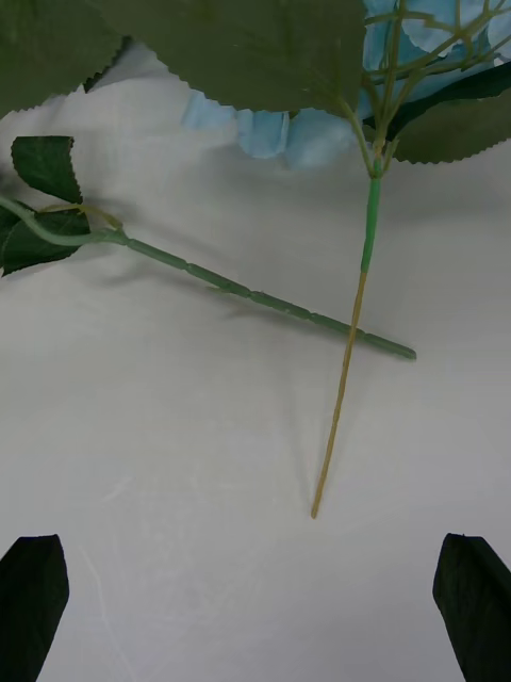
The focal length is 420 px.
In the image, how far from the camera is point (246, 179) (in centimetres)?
22.4

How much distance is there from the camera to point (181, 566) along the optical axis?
23.2 cm

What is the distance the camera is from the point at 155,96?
22.1cm

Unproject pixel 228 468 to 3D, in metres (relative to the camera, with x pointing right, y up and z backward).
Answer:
(-0.014, -0.070, -0.230)

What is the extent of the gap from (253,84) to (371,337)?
13.4cm

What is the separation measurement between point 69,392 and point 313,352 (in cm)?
13.5

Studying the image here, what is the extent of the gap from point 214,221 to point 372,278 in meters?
0.091

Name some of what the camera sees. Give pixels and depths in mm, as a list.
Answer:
- green rose stem (266, 303): 226 mm
- thin blue-flower stem (340, 394): 229 mm

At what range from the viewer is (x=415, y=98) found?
0.579 ft

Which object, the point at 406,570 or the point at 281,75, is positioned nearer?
the point at 281,75

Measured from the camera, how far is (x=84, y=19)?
19.5 cm

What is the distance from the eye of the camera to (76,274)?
22.4 cm

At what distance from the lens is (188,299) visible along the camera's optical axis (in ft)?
0.741

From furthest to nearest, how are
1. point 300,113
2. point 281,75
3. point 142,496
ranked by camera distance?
point 142,496, point 300,113, point 281,75

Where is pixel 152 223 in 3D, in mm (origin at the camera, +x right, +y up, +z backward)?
(-54, 63, -224)

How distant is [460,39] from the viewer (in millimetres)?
160

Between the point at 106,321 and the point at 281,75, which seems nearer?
the point at 281,75

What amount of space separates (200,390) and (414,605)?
0.173 metres
